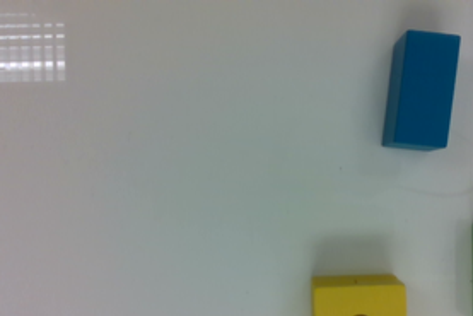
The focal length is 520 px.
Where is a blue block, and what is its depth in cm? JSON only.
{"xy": [424, 67], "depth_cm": 28.4}
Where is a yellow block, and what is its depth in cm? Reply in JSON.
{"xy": [359, 311], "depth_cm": 28.6}
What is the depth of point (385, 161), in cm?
31.1
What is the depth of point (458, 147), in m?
0.31
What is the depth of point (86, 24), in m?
0.31
